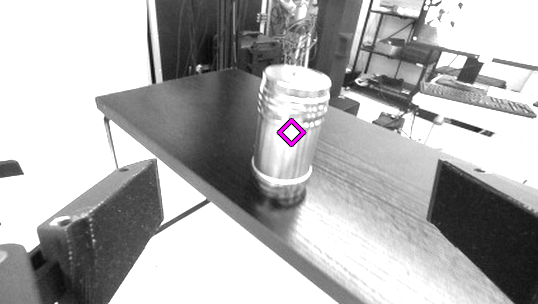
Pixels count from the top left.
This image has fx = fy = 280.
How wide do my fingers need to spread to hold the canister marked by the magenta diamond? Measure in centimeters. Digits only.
3.7
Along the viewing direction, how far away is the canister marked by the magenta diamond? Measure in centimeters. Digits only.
15.8
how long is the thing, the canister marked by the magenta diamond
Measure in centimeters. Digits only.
8.8
